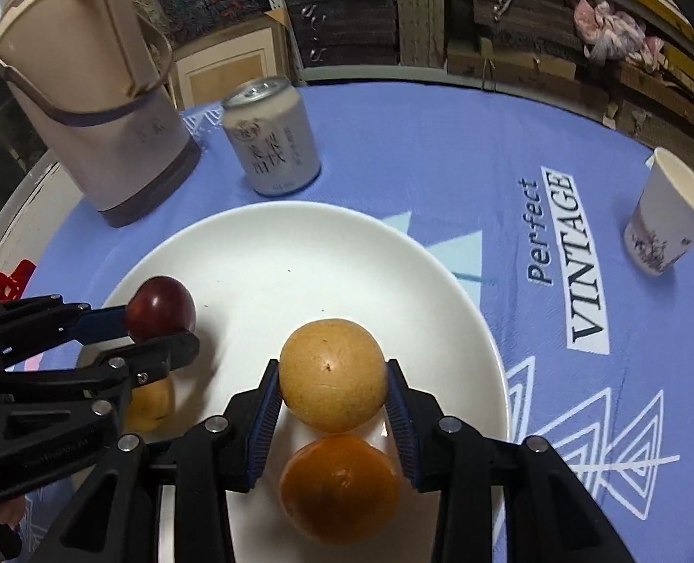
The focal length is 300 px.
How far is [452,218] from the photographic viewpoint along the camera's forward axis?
20.0 centimetres

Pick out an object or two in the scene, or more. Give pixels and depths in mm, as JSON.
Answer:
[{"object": "plate", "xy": [288, 245], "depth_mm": 184}, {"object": "plum", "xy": [159, 308], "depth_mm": 122}, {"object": "orange", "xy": [339, 489], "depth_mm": 84}]

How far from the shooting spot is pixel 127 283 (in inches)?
6.70

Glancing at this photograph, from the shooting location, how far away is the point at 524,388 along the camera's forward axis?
0.134 metres

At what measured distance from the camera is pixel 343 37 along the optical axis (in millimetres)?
839

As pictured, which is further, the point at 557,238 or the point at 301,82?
the point at 301,82

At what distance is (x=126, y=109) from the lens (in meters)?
0.187

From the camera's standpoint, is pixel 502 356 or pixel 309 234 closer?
pixel 502 356

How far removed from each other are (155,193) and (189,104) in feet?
3.988

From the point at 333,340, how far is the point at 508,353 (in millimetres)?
104

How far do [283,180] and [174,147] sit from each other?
0.161 metres

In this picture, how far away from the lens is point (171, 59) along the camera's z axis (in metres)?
0.207

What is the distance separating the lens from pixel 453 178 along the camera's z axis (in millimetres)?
221

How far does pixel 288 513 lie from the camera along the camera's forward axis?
0.087 metres

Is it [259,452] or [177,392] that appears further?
[177,392]

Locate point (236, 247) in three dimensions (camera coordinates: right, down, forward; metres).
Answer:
(-0.073, -0.023, 0.188)

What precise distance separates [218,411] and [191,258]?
104 mm

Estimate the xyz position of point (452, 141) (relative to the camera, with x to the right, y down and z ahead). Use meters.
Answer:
(0.099, -0.131, 0.247)
